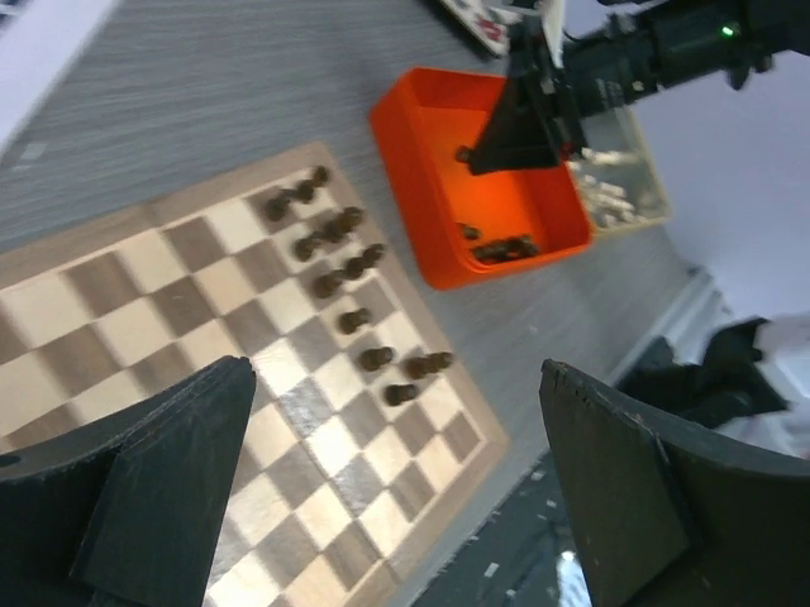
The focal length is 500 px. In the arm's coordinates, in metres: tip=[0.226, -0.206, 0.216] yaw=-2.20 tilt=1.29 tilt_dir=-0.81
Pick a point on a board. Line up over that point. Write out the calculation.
Board: pixel (119, 304)
Where the gripper would land: (235, 427)
Gap right in the image ~ -0.072 m
Gap up in the image ~ 0.061 m
Image right, in the arm's axes = (cos(yaw), sin(yaw)) = (cos(-2.20), sin(-2.20)) = (-0.589, -0.808)
Image up, in the arm's axes = (-sin(yaw), cos(yaw)) = (0.808, -0.589)
Move = gap right * image right + gap up * image up = -0.072 * (-0.589, -0.808) + 0.061 * (0.808, -0.589) = (0.092, 0.022) m
New position = tip + move = (0.226, -0.206) + (0.092, 0.022) = (0.318, -0.184) m
Distance to move = sqrt(0.092**2 + 0.022**2) = 0.095 m
Lined up to begin with (within 0.02 m)? 0.095 >= 0.02, so no
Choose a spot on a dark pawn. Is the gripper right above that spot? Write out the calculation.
Dark pawn: pixel (398, 395)
Where the gripper would land: (235, 427)
Gap right in the image ~ 0.102 m
Gap up in the image ~ 0.026 m
Image right, in the arm's axes = (cos(yaw), sin(yaw)) = (cos(-2.20), sin(-2.20)) = (-0.589, -0.808)
Image up, in the arm's axes = (-sin(yaw), cos(yaw)) = (0.808, -0.589)
Move = gap right * image right + gap up * image up = 0.102 * (-0.589, -0.808) + 0.026 * (0.808, -0.589) = (-0.039, -0.098) m
New position = tip + move = (0.226, -0.206) + (-0.039, -0.098) = (0.187, -0.304) m
Distance to move = sqrt((-0.039)**2 + (-0.098)**2) = 0.105 m
Lined up (within 0.02 m)? 0.105 >= 0.02, so no
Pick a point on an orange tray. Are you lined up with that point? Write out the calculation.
Orange tray: pixel (434, 113)
Where the gripper would land: (235, 427)
Gap right in the image ~ 0.162 m
Gap up in the image ~ 0.317 m
Image right, in the arm's axes = (cos(yaw), sin(yaw)) = (cos(-2.20), sin(-2.20)) = (-0.589, -0.808)
Image up, in the arm's axes = (-sin(yaw), cos(yaw)) = (0.808, -0.589)
Move = gap right * image right + gap up * image up = 0.162 * (-0.589, -0.808) + 0.317 * (0.808, -0.589) = (0.161, -0.318) m
New position = tip + move = (0.226, -0.206) + (0.161, -0.318) = (0.387, -0.524) m
Distance to move = sqrt(0.161**2 + (-0.318)**2) = 0.356 m
Lined up (within 0.02 m)? 0.356 >= 0.02, so no
